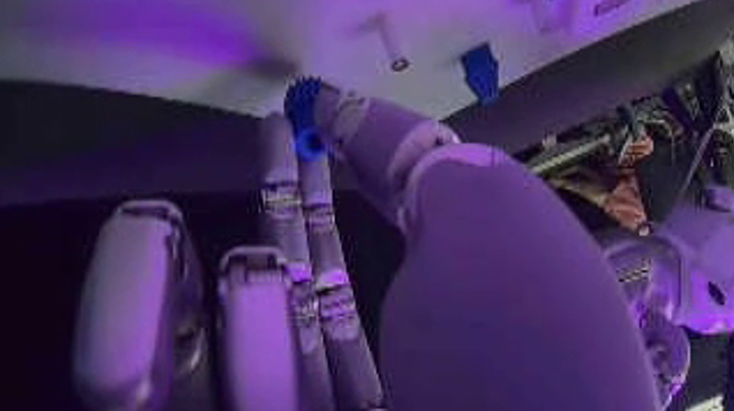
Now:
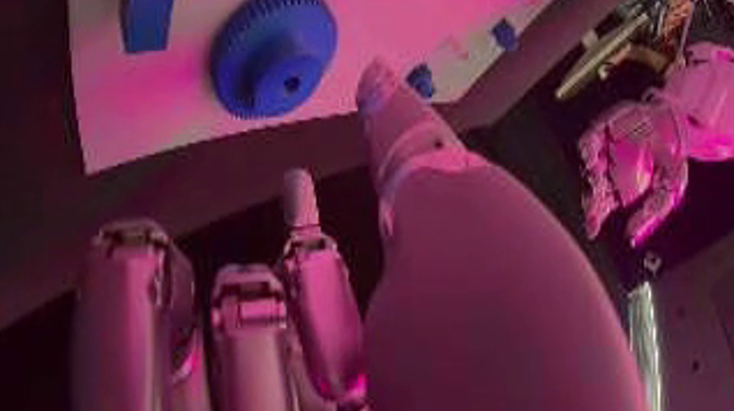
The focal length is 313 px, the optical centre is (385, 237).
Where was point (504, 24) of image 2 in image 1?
[485, 52]
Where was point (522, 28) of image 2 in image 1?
[504, 82]
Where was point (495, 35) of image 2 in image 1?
[465, 66]
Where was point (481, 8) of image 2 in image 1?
out of view
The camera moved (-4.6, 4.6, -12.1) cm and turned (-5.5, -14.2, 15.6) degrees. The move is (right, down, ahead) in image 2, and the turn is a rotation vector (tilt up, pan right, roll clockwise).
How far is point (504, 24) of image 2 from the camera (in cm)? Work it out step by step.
Match in image 1: (485, 52)
Lens distortion: too large to triangulate
Depth by eye ≈ 25.5 cm
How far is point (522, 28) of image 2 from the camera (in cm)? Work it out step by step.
Match in image 1: (504, 82)
Lens distortion: too large to triangulate
Depth by eye ≈ 30.7 cm
